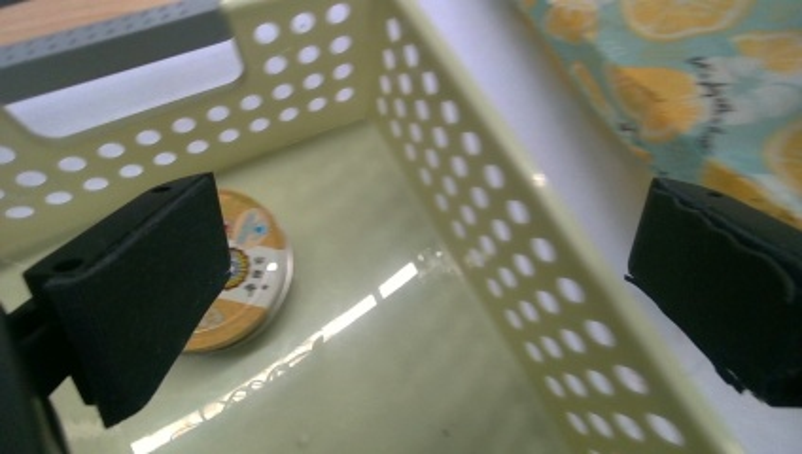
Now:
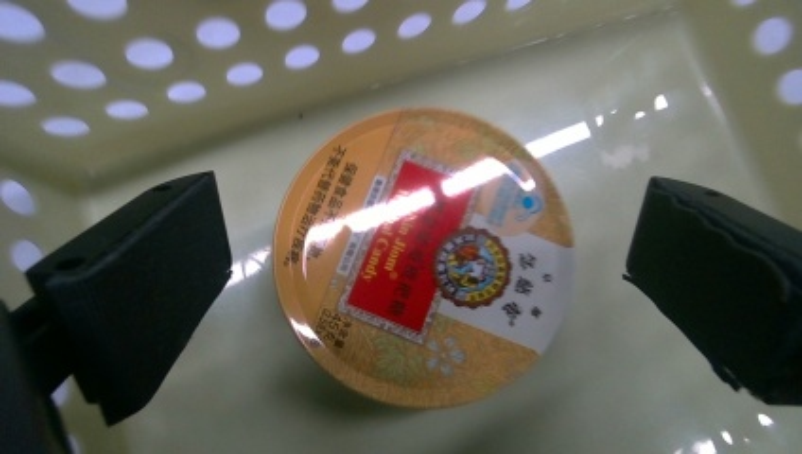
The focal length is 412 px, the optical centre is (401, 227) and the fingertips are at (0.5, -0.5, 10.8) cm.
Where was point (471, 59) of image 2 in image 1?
[248, 159]
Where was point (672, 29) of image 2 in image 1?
[369, 129]
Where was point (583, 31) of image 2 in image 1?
[313, 137]
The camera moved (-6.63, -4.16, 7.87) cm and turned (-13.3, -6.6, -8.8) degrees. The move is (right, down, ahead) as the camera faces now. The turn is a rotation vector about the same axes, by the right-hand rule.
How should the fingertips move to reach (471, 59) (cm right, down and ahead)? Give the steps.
Match in image 1: (248, 159)
Lens distortion: small
Without the rotation = (248, 159) rotated by (13.3, 6.6, 8.8) degrees = (311, 39)
Parallax in x = 311 − 471 = -160 px
Pixels from centre = 311 − 401 = -90 px
Depth = (focal length × move right − pixels from centre × move ahead) ÷ parallax = (412 × (-6.63) − (-90) × 7.87) ÷ (-160) = (-2731.56 − (-708.3)) ÷ (-160) = -2023.26 ÷ (-160) = 12.6 cm
Right of the camera = (x − centre x) × depth ÷ focal length = (471 − 401) × 12.6 ÷ 412 = 2.1 cm
Down from the camera = (y − centre y) × depth ÷ focal length = (59 − 227) × 12.6 ÷ 412 = -5.1 cm
Offset = (right, down, depth) − fingertips = (2.1, -5.1, 12.6) − (0.5, -0.5, 10.8) = (1.6, -4.6, 1.8) cm
Between the fingers? no
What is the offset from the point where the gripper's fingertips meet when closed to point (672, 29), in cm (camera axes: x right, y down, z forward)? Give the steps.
Match in image 1: (369, 129)
Lens distortion: small
Without the rotation = (369, 129) rotated by (13.3, 6.6, 8.8) degrees = (440, 20)
Parallax in x = 440 − 672 = -232 px
Pixels from centre = 440 − 401 = 39 px
Depth = (focal length × move right − pixels from centre × move ahead) ÷ parallax = (412 × (-6.63) − 39 × 7.87) ÷ (-232) = (-2731.56 − 306.93) ÷ (-232) = -3038.49 ÷ (-232) = 13.1 cm
Right of the camera = (x − centre x) × depth ÷ focal length = (672 − 401) × 13.1 ÷ 412 = 8.6 cm
Down from the camera = (y − centre y) × depth ÷ focal length = (29 − 227) × 13.1 ÷ 412 = -6.3 cm
Offset = (right, down, depth) − fingertips = (8.6, -6.3, 13.1) − (0.5, -0.5, 10.8) = (8.1, -5.8, 2.3) cm
Between the fingers? no
